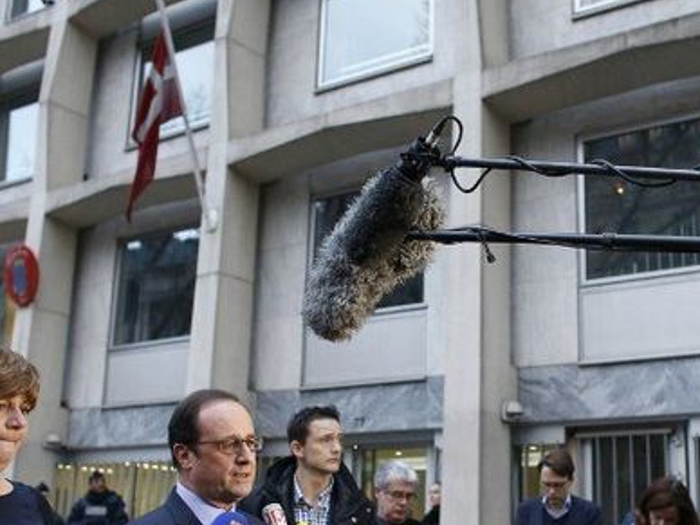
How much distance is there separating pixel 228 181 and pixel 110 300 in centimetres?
338

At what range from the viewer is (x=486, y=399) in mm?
11003

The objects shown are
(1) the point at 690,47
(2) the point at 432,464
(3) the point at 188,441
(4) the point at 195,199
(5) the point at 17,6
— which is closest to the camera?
(3) the point at 188,441

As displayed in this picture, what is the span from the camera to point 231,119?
14.1 metres

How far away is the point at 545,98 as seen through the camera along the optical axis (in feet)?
38.3

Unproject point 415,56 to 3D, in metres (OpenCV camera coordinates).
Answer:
(0.86, -2.67, 13.21)

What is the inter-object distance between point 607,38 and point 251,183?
566cm

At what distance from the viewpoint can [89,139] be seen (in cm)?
1708

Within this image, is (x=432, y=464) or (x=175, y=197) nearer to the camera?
(x=432, y=464)

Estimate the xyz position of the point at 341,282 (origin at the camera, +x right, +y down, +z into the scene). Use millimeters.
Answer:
(-28, 70, 3597)

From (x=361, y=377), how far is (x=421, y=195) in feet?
31.2

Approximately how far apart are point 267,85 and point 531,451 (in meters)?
6.61

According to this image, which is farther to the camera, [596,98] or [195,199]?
[195,199]

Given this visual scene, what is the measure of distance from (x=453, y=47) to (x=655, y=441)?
17.6ft

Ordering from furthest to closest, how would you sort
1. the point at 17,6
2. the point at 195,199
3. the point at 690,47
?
the point at 17,6 → the point at 195,199 → the point at 690,47

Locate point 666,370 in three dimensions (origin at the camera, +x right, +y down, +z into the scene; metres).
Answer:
(3.29, 1.13, 10.35)

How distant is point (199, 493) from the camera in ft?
10.8

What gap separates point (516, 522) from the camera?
295 inches

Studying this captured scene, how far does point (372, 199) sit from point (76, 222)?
1384cm

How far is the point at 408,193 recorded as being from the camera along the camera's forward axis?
342cm

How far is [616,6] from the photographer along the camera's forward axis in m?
11.6

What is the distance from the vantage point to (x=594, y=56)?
35.4 ft
